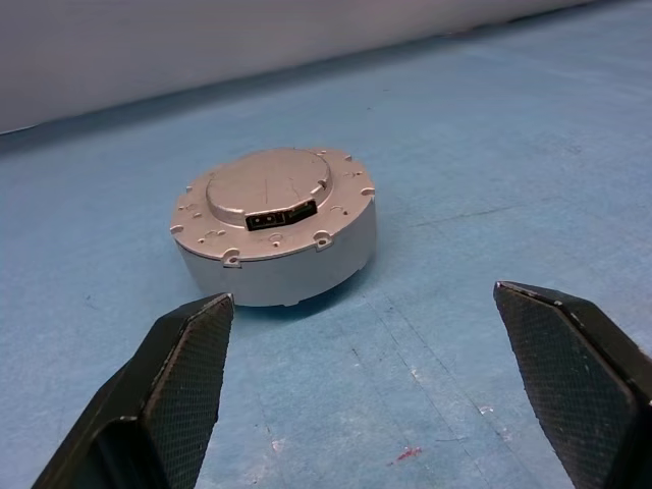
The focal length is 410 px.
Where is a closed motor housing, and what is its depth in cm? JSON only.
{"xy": [274, 226], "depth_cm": 17.2}
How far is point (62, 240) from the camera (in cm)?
26.1
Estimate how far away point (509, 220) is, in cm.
21.5
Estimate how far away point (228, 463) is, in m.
0.130
